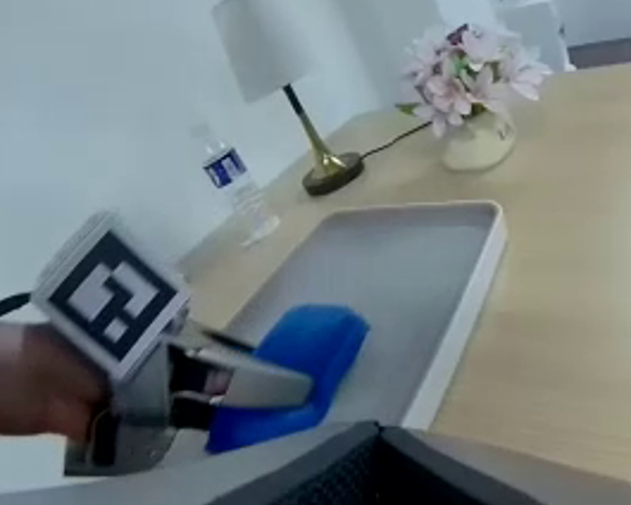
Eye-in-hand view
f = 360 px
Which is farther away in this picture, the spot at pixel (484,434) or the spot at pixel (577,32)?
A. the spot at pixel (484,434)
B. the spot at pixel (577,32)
B
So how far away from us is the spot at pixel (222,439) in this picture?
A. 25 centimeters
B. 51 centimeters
A
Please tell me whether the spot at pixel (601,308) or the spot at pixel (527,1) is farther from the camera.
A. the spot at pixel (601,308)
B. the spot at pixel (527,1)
B
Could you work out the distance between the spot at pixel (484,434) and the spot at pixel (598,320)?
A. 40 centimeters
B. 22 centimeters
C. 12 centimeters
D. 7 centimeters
C
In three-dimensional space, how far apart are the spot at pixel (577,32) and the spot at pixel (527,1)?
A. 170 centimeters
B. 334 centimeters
B
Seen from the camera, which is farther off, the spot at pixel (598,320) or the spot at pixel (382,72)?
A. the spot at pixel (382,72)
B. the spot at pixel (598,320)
A
